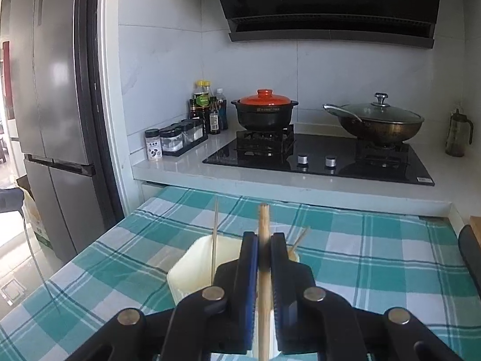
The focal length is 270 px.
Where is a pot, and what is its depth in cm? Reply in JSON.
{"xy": [263, 113], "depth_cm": 94.5}
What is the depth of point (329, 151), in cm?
98.2
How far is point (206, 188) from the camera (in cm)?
82.5
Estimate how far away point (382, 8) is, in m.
0.838
